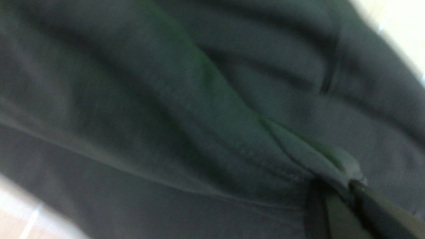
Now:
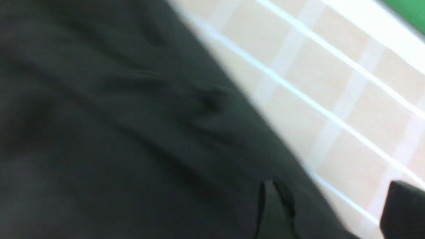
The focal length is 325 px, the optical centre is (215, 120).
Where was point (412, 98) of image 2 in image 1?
out of view
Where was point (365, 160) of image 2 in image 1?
out of view
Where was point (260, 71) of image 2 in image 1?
out of view
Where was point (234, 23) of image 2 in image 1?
out of view
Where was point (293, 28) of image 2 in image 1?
out of view
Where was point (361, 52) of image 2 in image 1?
out of view
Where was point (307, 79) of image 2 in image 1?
out of view
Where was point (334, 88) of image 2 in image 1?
out of view
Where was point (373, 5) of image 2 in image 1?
out of view
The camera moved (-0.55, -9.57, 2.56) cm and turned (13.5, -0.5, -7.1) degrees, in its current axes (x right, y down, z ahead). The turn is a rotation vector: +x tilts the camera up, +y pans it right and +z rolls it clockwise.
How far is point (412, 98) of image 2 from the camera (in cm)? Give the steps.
Same point in image 1: out of view, so can't triangulate
Depth by eye ≈ 21.5 cm
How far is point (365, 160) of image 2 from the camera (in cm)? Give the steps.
Same point in image 1: out of view, so can't triangulate
Depth by eye ≈ 20.6 cm
